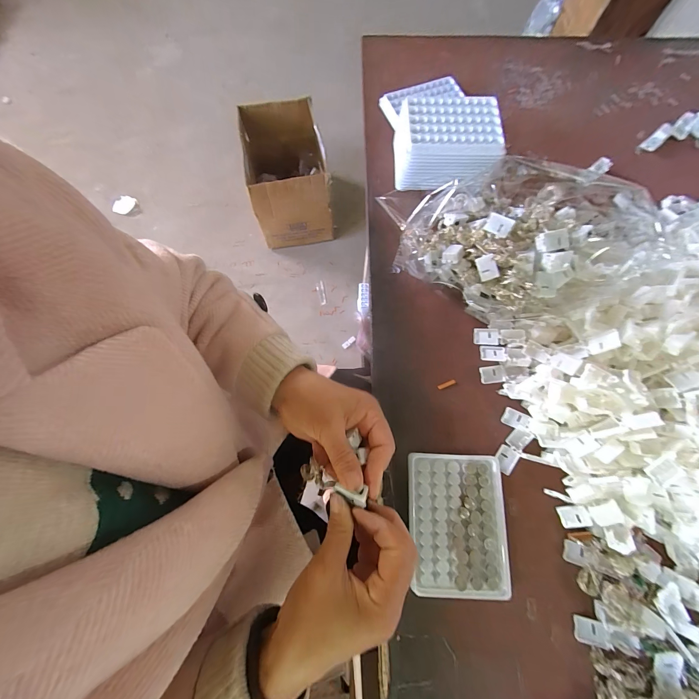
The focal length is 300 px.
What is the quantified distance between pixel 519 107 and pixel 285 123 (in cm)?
94.8

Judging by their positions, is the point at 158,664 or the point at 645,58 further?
the point at 645,58

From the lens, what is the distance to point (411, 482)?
329mm

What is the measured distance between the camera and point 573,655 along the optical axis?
0.296m

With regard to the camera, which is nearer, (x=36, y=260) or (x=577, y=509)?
(x=36, y=260)

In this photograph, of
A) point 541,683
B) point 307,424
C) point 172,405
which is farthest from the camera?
point 541,683

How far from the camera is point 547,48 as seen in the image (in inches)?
21.35

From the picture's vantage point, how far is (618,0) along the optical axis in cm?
88.1

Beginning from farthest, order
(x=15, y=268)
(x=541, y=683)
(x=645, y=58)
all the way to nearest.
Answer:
(x=645, y=58)
(x=541, y=683)
(x=15, y=268)

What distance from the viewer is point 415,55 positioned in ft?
1.653

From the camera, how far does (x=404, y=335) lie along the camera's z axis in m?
0.390

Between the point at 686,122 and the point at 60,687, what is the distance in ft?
2.997

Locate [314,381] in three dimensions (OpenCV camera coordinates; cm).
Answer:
(-3.2, 3.0, 28.3)

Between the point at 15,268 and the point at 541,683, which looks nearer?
the point at 15,268

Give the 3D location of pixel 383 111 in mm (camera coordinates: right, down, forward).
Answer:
(55, -390, 498)

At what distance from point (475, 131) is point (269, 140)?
1.100 metres

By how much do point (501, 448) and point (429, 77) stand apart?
58.0 cm

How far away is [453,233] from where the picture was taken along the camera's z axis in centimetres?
38.5

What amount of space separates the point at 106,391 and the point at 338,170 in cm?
152.7

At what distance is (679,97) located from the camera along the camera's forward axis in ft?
1.668

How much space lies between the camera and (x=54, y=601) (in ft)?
0.458

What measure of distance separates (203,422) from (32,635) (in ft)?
0.425

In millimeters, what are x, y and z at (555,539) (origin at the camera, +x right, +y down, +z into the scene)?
(221, 203, 326)
